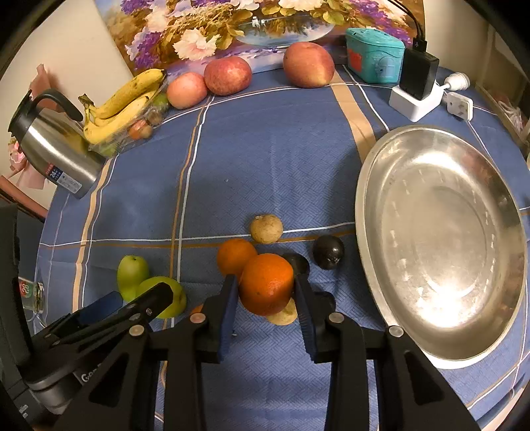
Query: Which side of the image would the orange near <267, 278> move toward on its way to the green fruit near <133, 268>, the left or the right?
[A] left
[B] right
Result: A
Query: Benchmarked against the green fruit near <133, 268>, is the orange near <267, 278> farther or closer from the viewer's standpoint?
[A] closer
[B] farther
Result: A
Query: Can you confirm whether the orange near <267, 278> is narrower than 0.5 inches?
[A] Yes
[B] No
Result: B
